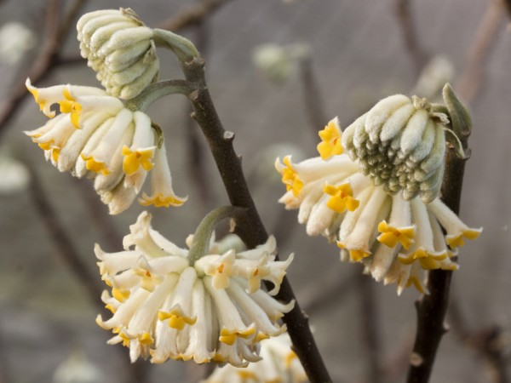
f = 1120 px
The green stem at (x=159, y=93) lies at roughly 26.0 centimeters from the camera.
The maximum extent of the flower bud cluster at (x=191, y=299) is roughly 4.5 centimeters.
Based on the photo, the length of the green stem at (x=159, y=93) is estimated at 1.7 centimeters.
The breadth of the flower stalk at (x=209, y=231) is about 0.4 centimeters.
